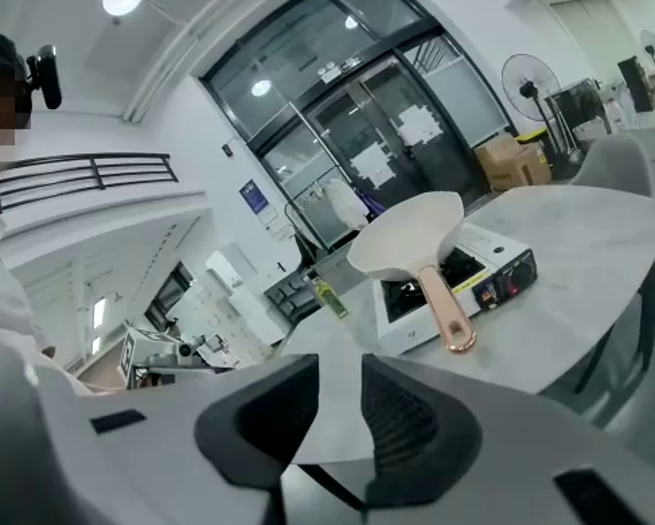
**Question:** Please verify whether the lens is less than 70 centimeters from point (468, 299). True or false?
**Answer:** True.

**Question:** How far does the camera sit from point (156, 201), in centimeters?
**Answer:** 222.5

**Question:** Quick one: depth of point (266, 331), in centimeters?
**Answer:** 306.6

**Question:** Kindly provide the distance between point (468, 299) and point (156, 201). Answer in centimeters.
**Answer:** 328.3

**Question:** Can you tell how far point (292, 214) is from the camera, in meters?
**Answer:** 2.942

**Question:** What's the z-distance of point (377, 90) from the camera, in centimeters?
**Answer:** 228.0

